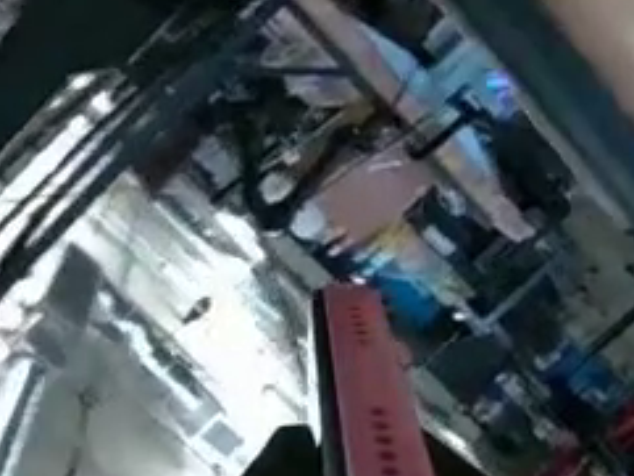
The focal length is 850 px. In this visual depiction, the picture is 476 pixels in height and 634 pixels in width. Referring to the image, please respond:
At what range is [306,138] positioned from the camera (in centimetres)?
223.3

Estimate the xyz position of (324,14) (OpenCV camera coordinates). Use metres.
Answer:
(0.014, -0.481, 1.905)

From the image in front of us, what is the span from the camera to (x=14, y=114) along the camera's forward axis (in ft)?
1.40

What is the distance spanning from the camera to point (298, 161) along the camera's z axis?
2230 millimetres

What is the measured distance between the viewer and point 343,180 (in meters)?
2.31

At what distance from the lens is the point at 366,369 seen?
102 mm

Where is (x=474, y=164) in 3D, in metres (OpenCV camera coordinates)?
(0.360, -0.165, 2.003)

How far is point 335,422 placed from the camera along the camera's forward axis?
0.295 feet

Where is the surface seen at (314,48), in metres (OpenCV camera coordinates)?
(-0.010, -0.450, 2.099)

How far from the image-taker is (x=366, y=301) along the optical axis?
12.1 cm

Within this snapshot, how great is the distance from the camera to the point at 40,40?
0.41m

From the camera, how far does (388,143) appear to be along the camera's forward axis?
84.63 inches
